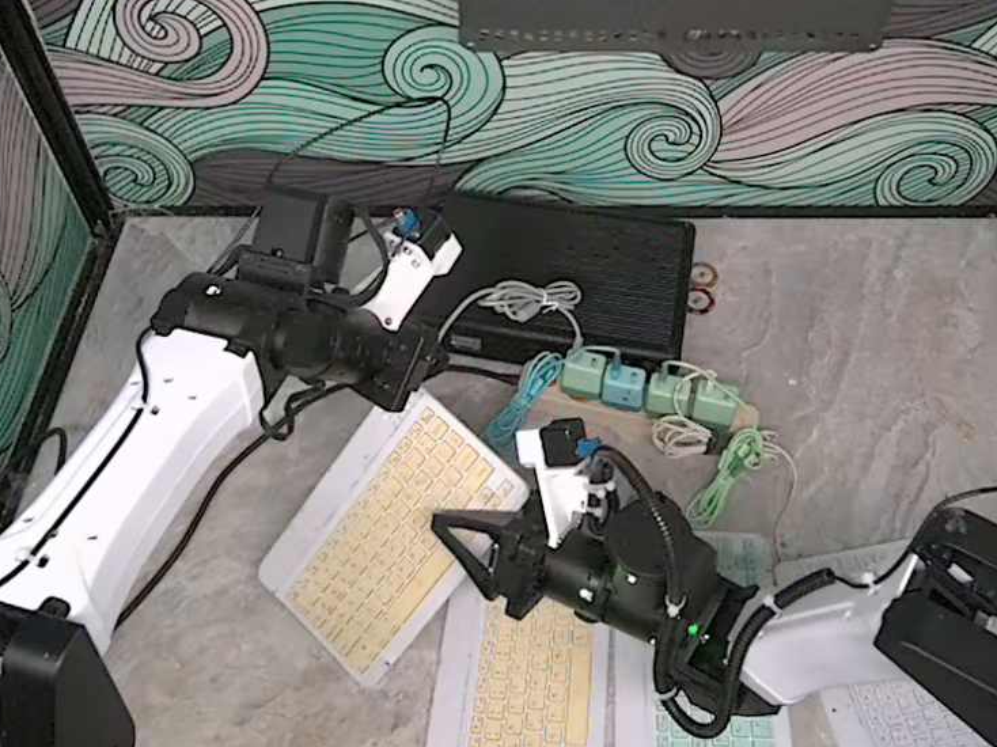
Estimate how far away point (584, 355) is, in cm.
98.7
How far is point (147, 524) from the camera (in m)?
0.500
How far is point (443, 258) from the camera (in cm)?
75.6
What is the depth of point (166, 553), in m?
0.948
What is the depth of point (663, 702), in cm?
69.4
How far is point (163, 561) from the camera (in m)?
0.938
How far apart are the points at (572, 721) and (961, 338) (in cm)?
61.3
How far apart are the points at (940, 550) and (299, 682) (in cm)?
57.9
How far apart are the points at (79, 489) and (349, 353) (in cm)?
24.2
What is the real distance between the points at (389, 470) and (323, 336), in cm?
20.0
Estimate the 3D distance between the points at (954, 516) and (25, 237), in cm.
100.4
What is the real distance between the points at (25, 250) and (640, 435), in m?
0.715
